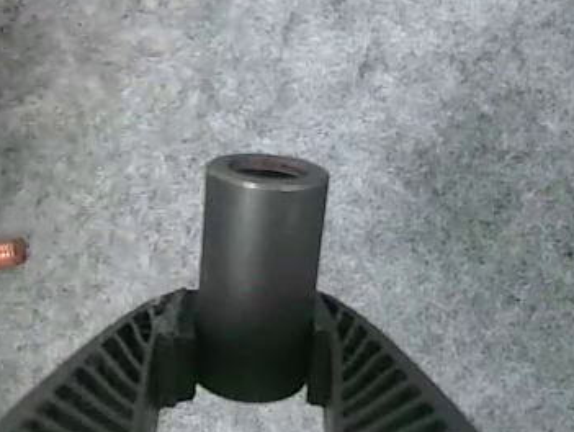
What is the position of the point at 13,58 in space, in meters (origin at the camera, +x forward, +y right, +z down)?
(0.268, -0.099, -0.057)

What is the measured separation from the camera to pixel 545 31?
0.732 ft

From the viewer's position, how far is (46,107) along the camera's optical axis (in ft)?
0.850

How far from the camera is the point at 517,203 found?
21.3 cm

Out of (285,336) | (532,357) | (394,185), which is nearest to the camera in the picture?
(285,336)

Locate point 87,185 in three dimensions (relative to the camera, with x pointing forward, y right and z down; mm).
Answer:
(248, -67, -10)

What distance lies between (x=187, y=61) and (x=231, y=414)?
11.7 centimetres

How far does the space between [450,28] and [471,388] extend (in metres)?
0.110

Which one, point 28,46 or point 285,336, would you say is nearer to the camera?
point 285,336

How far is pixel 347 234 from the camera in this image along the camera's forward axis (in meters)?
0.223

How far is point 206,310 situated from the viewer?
0.124 m

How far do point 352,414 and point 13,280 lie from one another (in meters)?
0.173

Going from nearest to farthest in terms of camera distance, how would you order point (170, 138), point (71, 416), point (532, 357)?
point (71, 416), point (532, 357), point (170, 138)

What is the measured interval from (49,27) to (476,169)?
16.1 cm

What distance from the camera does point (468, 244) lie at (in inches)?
8.41

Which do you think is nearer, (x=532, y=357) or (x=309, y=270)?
(x=309, y=270)

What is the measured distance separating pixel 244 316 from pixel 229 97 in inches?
5.34

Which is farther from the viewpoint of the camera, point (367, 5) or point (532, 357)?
point (367, 5)

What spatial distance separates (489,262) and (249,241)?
11.4cm

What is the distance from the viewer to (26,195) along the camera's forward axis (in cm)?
25.2

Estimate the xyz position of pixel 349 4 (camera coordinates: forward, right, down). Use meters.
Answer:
(0.241, 0.021, -0.070)

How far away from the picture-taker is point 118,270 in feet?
0.779

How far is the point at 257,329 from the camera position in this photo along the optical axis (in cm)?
12.1
